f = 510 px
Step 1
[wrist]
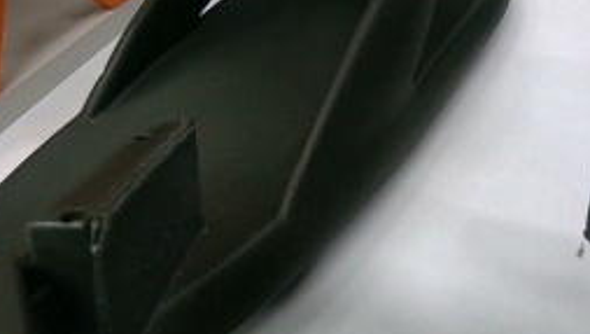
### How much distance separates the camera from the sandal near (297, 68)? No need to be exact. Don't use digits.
Eighteen centimetres

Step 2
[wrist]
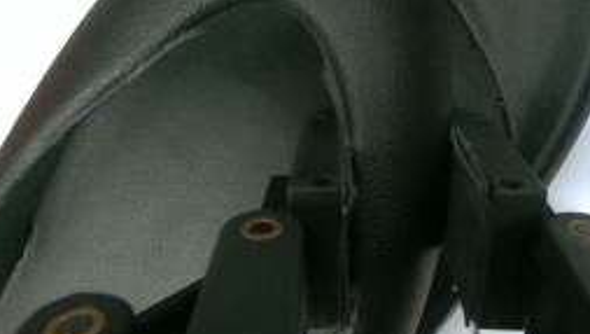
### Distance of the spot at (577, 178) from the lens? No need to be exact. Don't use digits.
Fourteen centimetres

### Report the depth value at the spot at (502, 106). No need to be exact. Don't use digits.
Thirteen centimetres

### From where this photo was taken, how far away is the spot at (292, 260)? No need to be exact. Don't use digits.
Seven centimetres

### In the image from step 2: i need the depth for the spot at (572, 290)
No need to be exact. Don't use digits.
Six centimetres

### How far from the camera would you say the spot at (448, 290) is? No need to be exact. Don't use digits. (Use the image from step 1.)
Fourteen centimetres

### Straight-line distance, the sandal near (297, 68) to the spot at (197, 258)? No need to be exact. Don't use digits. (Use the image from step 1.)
Eight centimetres

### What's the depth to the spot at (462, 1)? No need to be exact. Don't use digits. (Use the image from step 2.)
Thirteen centimetres

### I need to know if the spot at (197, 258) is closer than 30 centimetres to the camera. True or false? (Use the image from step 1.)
True

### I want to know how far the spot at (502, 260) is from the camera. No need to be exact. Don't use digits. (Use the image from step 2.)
Eight centimetres

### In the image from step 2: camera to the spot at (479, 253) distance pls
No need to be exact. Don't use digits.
Eight centimetres

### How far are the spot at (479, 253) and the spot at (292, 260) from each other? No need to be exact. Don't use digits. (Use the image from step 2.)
Three centimetres

